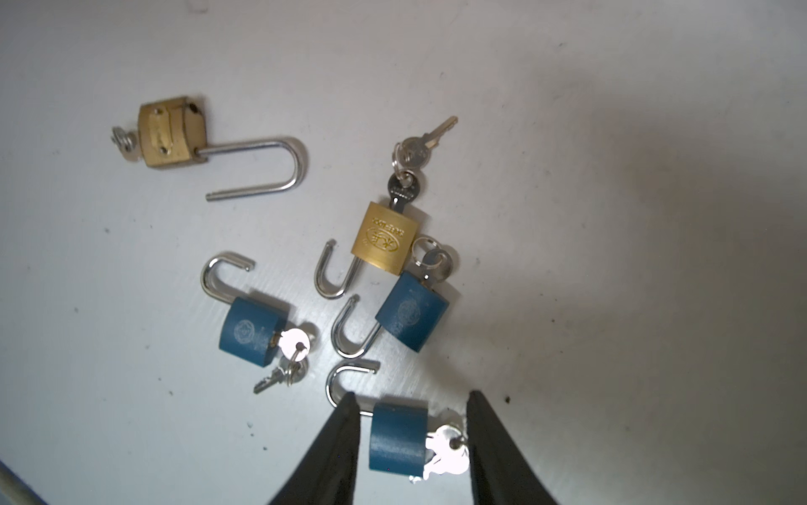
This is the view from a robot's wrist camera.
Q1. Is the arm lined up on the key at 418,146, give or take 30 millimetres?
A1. Nope.

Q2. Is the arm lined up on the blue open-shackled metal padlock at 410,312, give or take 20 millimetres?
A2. Yep.

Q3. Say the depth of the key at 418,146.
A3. 134 millimetres.

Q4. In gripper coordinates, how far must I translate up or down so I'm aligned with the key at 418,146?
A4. Up 66 millimetres.

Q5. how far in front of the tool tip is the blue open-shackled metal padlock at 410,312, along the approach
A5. 35 millimetres.

